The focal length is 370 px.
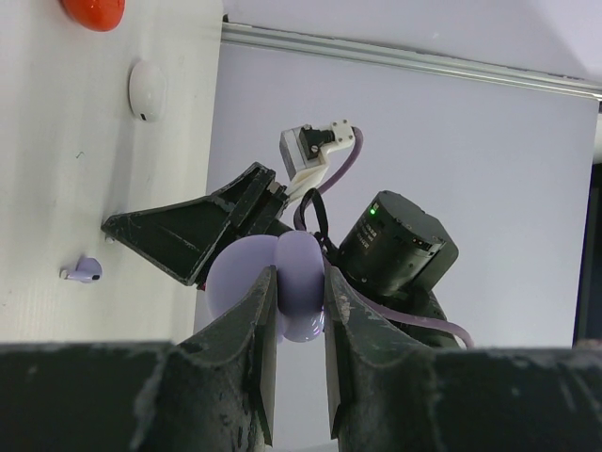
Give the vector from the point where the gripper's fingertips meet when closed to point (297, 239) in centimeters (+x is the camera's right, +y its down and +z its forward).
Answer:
(-0.1, -1.3, 0.3)

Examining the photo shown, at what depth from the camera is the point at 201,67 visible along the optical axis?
1.838 ft

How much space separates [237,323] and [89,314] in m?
0.22

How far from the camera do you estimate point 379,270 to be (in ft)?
0.81

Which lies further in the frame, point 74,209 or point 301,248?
point 74,209

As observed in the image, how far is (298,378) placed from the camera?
80.2 cm

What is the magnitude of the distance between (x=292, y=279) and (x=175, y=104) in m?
0.36

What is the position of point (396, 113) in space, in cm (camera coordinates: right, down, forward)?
(20.2, -25.2, 82.6)

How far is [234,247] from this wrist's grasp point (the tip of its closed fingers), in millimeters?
34

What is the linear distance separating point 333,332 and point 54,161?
0.620ft

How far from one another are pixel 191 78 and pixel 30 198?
1.229 ft

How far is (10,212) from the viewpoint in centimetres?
16.4

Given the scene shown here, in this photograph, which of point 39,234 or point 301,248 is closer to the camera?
point 301,248

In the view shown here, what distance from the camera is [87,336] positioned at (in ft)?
0.83

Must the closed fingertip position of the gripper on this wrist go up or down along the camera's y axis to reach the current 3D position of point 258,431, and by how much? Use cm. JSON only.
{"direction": "down", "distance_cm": 2.0}

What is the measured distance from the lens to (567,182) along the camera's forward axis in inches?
34.41

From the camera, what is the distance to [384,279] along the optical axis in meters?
0.25

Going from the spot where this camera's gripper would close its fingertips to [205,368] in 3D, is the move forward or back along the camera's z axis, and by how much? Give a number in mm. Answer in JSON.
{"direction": "back", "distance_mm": 108}

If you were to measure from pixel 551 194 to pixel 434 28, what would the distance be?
1.578ft

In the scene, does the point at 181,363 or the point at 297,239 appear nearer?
the point at 181,363

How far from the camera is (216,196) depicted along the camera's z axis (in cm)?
26.2

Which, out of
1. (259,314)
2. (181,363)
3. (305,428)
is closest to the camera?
(181,363)

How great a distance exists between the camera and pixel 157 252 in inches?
10.12

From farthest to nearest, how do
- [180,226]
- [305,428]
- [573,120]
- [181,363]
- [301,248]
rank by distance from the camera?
[573,120], [305,428], [180,226], [301,248], [181,363]

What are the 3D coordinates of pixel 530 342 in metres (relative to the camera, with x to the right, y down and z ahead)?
(0.534, 0.279, 0.865)

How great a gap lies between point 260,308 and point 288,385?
775 mm

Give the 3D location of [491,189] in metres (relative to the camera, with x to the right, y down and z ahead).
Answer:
(0.432, -0.083, 0.852)
